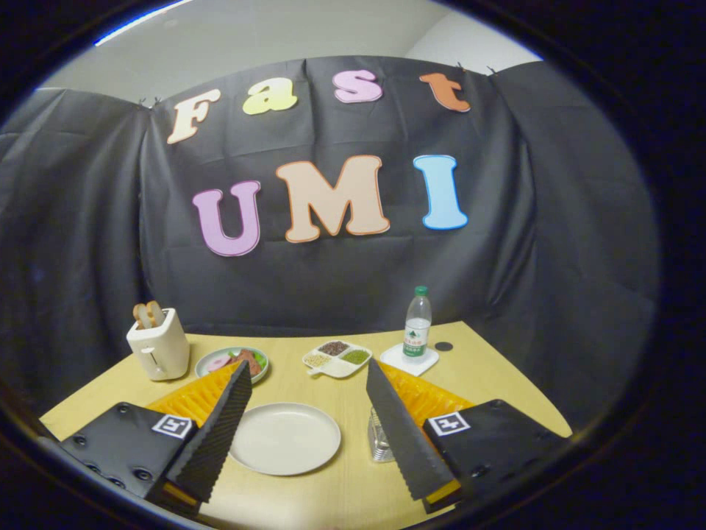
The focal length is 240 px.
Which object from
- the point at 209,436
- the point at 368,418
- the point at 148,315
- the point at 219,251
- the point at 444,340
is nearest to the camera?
the point at 209,436

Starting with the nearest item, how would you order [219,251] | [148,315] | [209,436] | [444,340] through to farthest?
1. [209,436]
2. [148,315]
3. [444,340]
4. [219,251]

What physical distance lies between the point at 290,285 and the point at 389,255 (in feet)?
1.15

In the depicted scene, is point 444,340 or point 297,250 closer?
point 444,340

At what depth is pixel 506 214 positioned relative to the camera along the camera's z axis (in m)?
0.75

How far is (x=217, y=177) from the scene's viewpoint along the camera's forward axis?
28.23 inches

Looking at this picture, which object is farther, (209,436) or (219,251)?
(219,251)

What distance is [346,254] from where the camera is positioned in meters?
0.78

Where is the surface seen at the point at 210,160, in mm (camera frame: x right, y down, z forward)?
(-506, -459, 705)

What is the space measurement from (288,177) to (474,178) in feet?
2.14

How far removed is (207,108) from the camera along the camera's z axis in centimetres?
66.3

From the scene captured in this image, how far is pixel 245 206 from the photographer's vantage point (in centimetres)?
73.9

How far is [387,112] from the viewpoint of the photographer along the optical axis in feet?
2.27

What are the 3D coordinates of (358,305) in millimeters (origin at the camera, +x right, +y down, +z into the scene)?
(21, 158, 807)

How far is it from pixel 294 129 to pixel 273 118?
0.346 ft

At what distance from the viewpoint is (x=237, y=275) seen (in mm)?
775

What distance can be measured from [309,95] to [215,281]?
2.904 feet

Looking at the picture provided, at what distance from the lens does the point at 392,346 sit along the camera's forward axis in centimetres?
66.3

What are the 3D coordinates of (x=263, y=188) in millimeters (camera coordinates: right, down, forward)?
(-289, -301, 732)

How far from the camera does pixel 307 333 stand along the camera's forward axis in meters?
0.82

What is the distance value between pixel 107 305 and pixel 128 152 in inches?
34.28

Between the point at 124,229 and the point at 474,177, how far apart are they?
145.3cm

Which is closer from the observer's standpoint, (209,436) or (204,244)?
(209,436)
